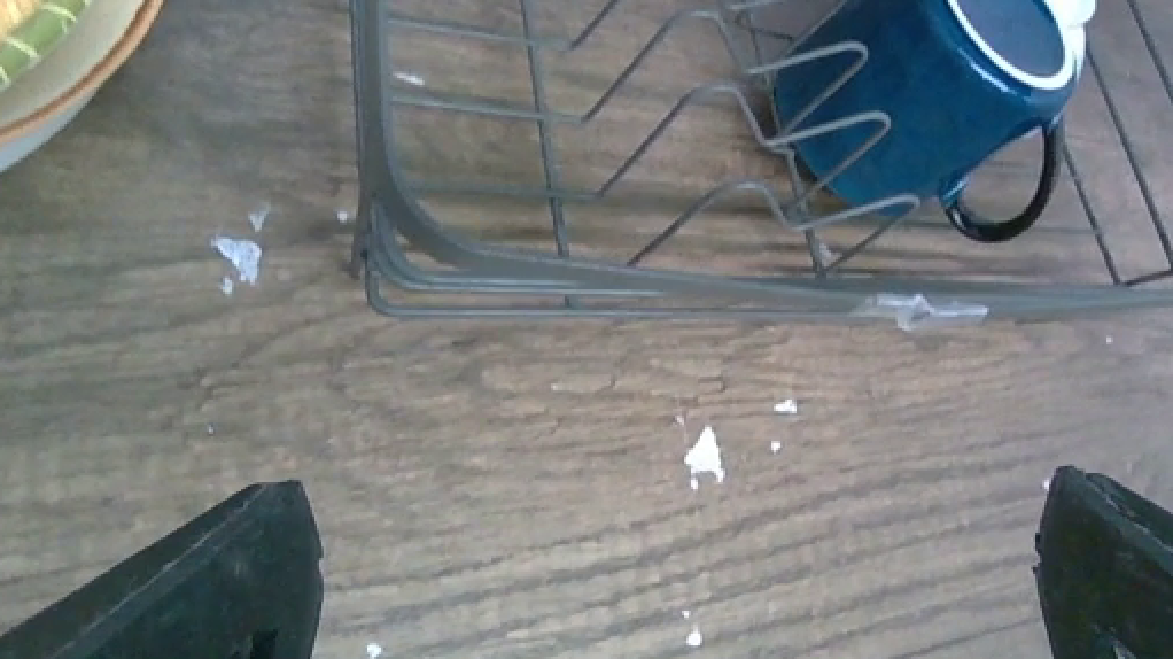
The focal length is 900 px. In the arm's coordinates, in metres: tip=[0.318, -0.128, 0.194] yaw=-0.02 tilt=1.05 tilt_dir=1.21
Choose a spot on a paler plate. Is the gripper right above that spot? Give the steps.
Paler plate: pixel (56, 95)
Where the gripper would land: (327, 646)
Error right in the picture: about -0.094 m
Error up in the picture: about 0.116 m
Picture right, in the arm's axes = (cos(yaw), sin(yaw)) = (cos(-0.02), sin(-0.02)) = (1.000, -0.020)
Picture up, in the arm's axes = (-sin(yaw), cos(yaw)) = (0.020, 1.000)
Move = error right * picture right + error up * picture up = -0.094 * (1.000, -0.020) + 0.116 * (0.020, 1.000) = (-0.092, 0.118) m
Target = tip + move = (0.318, -0.128) + (-0.092, 0.118) = (0.226, -0.010) m
Length of the move = sqrt((-0.092)^2 + 0.118^2) = 0.150 m
Lined up (within 0.02 m)? 0.150 >= 0.02, so no
